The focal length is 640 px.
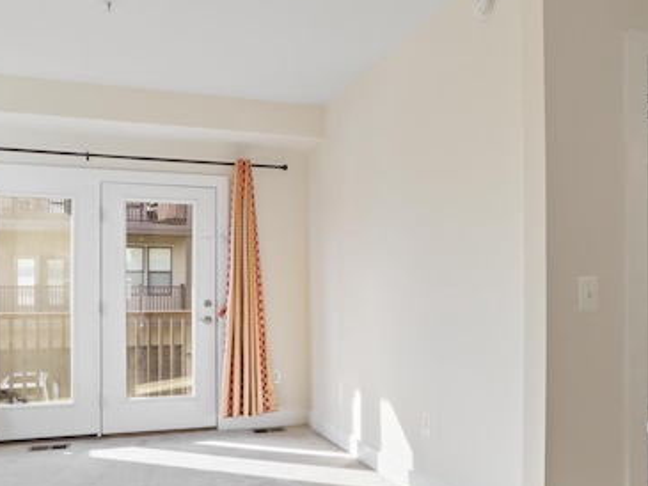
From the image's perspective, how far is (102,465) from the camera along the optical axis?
13.7ft

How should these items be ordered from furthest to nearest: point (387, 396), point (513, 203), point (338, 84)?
1. point (338, 84)
2. point (387, 396)
3. point (513, 203)

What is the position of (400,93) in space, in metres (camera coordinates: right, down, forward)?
(0.45, -0.87, 3.90)

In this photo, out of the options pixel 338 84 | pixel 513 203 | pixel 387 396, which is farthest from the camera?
pixel 338 84

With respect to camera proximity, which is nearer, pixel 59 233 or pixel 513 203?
pixel 513 203

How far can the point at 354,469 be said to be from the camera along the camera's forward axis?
405cm

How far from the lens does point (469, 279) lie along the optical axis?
3.09m

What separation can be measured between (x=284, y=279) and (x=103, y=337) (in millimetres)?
1537

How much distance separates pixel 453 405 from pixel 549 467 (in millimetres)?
1084

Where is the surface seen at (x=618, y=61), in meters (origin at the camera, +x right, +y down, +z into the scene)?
(1.05, -0.64, 2.34)

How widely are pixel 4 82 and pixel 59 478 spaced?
8.68ft

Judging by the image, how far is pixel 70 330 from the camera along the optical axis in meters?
5.05

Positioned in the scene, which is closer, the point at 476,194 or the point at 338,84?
the point at 476,194

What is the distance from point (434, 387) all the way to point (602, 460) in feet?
4.15

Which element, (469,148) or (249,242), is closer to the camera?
(469,148)

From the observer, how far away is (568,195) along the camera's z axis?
2219 millimetres

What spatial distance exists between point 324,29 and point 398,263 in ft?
4.55

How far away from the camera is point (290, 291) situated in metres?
5.54

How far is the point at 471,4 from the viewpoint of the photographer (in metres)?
3.18

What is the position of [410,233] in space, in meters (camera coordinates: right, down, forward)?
(0.50, -0.05, 3.70)

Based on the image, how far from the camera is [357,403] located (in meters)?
4.42

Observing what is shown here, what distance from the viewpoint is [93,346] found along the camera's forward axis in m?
5.07

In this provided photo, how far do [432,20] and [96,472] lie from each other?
11.0ft
